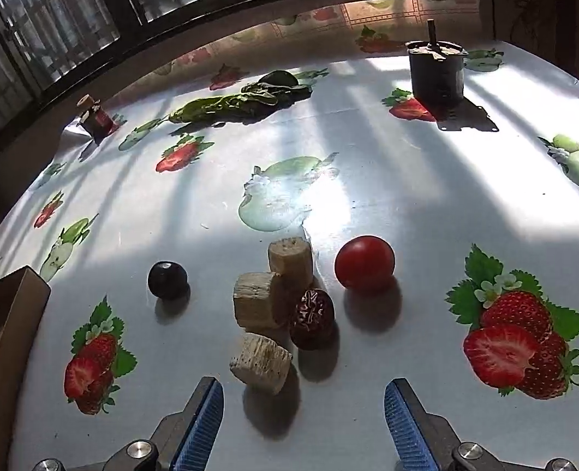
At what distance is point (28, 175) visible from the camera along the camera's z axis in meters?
1.423

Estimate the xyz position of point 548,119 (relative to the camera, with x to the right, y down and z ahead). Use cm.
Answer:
(25.0, -13.0, 24.6)

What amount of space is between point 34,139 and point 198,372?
1778 mm

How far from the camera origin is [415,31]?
47.2cm

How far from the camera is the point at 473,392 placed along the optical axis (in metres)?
0.120

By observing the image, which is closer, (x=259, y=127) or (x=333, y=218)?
(x=333, y=218)

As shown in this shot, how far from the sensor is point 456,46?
0.935ft

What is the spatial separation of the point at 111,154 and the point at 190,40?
846 millimetres

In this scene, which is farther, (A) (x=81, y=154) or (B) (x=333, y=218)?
(A) (x=81, y=154)

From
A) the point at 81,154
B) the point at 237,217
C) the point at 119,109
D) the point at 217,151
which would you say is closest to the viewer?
the point at 237,217

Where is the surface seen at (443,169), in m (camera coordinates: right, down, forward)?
(0.114, -0.054, 0.231)

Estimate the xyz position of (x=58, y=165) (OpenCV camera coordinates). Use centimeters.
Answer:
(-48.4, -17.1, 57.7)

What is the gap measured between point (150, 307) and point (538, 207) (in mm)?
275

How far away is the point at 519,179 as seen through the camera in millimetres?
204

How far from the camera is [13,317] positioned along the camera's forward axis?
21.5 cm

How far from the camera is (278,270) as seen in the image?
0.597 feet

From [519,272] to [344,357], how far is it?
0.110 metres

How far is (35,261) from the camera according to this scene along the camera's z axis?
33.4cm

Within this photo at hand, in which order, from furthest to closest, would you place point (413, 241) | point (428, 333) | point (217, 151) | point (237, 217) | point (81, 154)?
point (81, 154)
point (217, 151)
point (237, 217)
point (413, 241)
point (428, 333)

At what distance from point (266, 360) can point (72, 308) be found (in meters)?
0.206

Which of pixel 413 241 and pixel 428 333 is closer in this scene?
pixel 428 333

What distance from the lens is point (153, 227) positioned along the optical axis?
10.97 inches

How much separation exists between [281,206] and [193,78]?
482 mm
